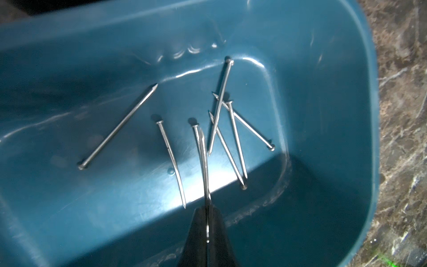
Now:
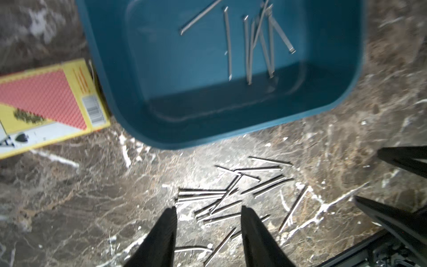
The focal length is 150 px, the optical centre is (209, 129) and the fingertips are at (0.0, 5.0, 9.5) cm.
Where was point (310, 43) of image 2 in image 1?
[291, 129]
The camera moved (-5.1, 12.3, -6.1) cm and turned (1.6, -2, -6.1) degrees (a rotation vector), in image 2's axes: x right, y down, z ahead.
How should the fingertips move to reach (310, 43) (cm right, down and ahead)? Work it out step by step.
Match in image 1: (291, 129)
Lens distortion: small
Without the rotation = (291, 129) rotated by (-1.6, 2, 6.1) degrees = (297, 142)
Parallax in y = 142 − 43 = 99 px
Pixels from centre = 142 − 129 = 13 px
Depth = (focal length × move down − pixels from centre × move ahead) / parallax = (150 × 12.3 − 13 × (-6.1)) / 99 = (1845 − (-79.3)) / 99 = 1924.3 / 99 = 19.4 cm
Right of the camera ≈ 13.1 cm
Down from the camera ≈ -10.5 cm
Offset = (right, down, depth) − fingertips = (13.1, -10.5, 19.4) − (0.0, 5.0, 9.5) = (13.1, -15.5, 9.9) cm
Is that point where the fingertips would close? no
